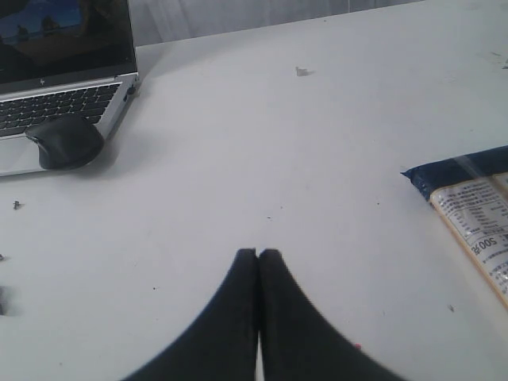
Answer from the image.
In a straight line, how far is the black mouse at x=69, y=142 from the fingertips?
34.7 cm.

In a straight line, how far is the long packet at x=464, y=186 from the fingertips?
23.4 cm.

